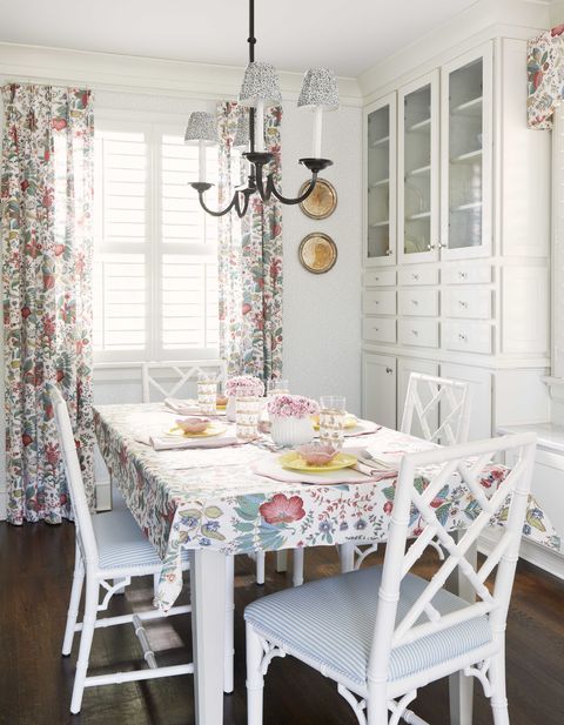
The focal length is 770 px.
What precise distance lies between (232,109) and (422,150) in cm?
118

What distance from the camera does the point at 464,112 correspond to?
12.5ft

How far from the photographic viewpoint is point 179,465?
2.24 m

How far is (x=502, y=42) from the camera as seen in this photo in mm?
3547

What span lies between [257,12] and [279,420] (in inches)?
87.1

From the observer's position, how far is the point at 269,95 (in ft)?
7.92

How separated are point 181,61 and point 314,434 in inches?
112

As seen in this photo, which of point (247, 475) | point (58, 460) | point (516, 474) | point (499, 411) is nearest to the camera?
point (516, 474)

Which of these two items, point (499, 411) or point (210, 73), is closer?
point (499, 411)

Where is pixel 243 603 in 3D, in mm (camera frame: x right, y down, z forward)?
(-157, 992, 3172)

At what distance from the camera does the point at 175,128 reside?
4.54 meters

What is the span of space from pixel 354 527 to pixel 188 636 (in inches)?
46.6

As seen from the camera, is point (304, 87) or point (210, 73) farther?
point (210, 73)

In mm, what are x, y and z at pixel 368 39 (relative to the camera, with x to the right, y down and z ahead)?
(461, -1726, 4113)

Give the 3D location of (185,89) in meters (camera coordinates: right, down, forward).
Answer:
(-0.57, -1.60, 4.52)

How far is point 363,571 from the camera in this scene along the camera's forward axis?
7.07 ft

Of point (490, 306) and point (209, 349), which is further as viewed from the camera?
point (209, 349)

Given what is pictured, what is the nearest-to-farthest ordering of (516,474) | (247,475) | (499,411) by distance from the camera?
(516,474) → (247,475) → (499,411)

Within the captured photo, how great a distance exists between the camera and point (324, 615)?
1.87 metres

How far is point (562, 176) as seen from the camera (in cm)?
357

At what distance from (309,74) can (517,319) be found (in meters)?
1.73

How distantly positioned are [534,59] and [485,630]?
8.94 ft

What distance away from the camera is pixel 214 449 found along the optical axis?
2498mm
